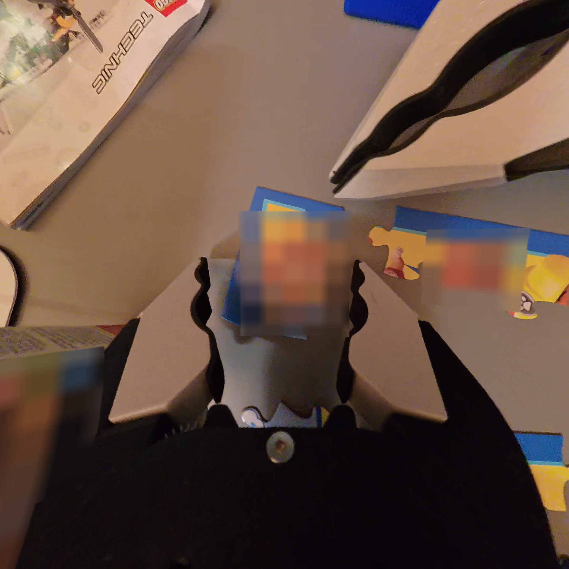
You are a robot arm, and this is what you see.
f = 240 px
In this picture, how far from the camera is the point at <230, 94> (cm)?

Roughly 16.1 cm.

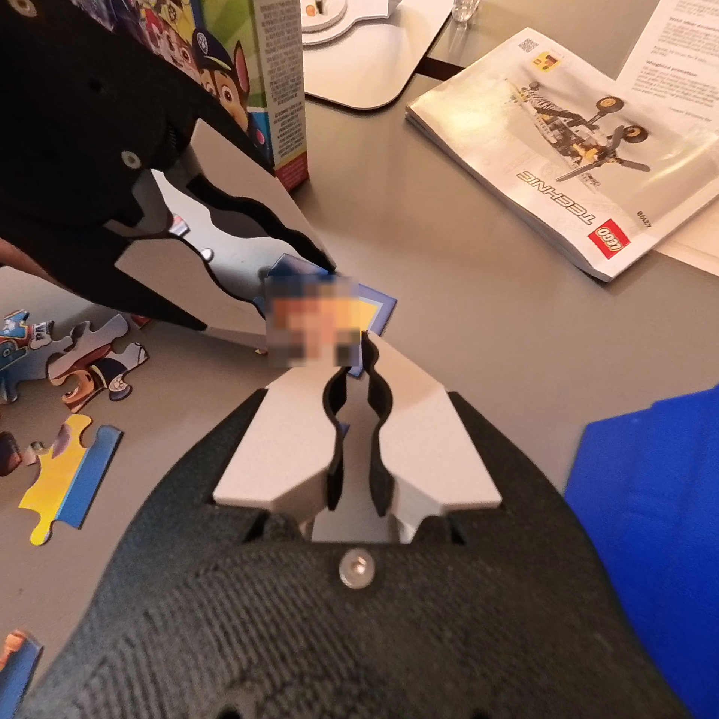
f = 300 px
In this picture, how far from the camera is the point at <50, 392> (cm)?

Roughly 20.4 cm.

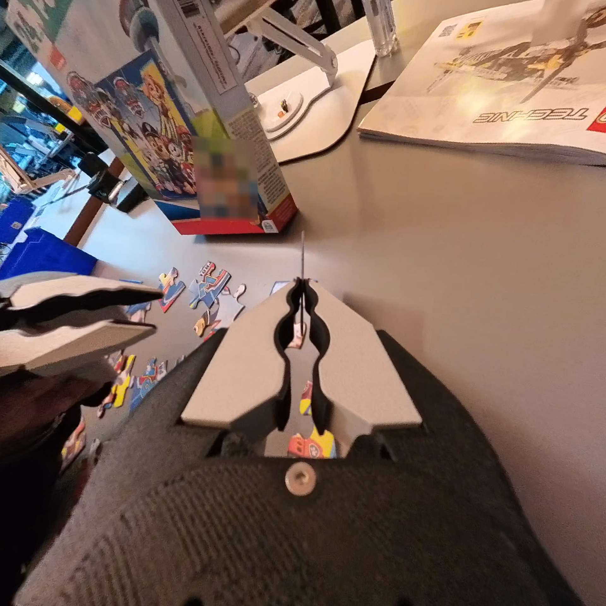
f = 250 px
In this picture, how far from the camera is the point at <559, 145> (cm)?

Roughly 14.2 cm.

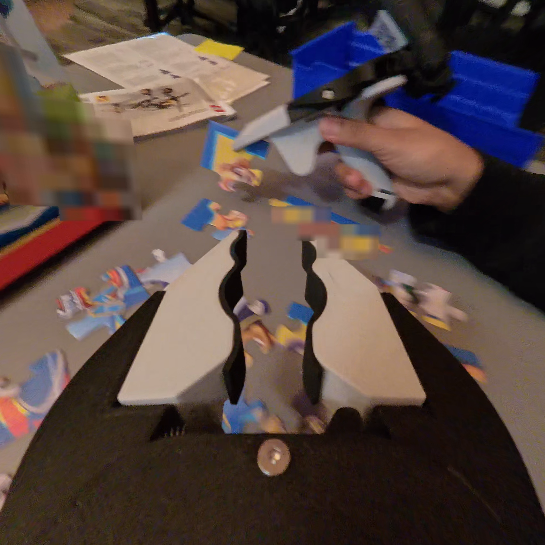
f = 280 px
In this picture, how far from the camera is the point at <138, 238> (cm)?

Roughly 27.4 cm.

